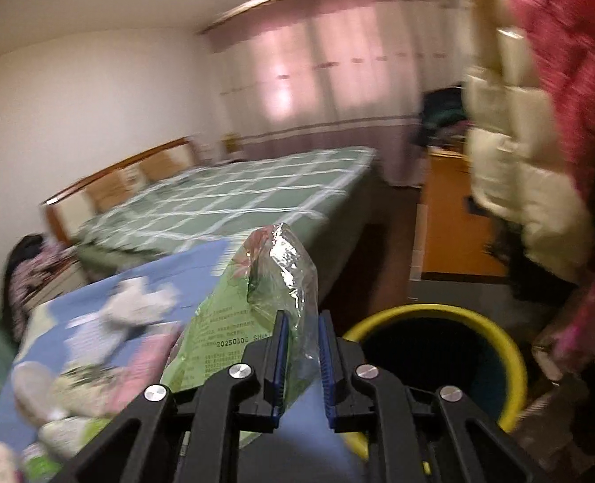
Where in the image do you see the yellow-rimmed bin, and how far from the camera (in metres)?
[438, 317], 0.334 metres

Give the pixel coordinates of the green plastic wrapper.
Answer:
(280, 299)

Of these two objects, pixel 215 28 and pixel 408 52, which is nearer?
pixel 408 52

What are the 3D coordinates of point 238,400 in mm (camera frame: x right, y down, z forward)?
(-17, 45, 66)

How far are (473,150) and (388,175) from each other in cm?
262.1

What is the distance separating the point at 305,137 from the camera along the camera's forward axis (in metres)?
3.08

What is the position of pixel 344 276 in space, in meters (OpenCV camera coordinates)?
(0.317, 0.231, 1.806)

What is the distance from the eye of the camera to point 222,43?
9.362ft

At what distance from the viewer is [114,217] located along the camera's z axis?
1818mm

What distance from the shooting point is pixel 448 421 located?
4.9 centimetres

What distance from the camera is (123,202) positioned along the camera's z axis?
209.1 cm

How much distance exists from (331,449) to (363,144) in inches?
118.10

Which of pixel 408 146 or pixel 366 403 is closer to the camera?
pixel 366 403

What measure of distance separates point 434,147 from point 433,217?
1.24m

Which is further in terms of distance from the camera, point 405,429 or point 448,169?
point 448,169

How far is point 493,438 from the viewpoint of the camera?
0.132ft

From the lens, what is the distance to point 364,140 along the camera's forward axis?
278.5cm

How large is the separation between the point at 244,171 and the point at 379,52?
190.3cm

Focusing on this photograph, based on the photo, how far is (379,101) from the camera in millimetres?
2521
